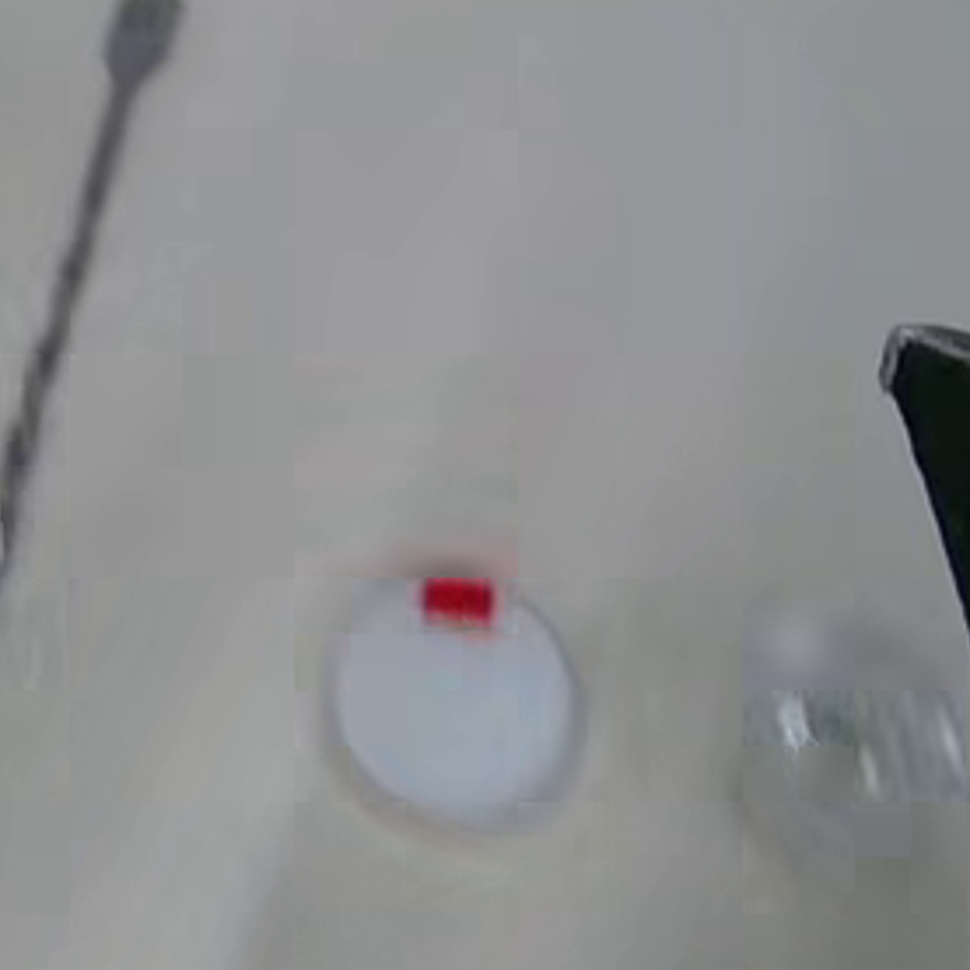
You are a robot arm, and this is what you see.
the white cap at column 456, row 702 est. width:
3.9 cm
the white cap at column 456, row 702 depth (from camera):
21.3 cm
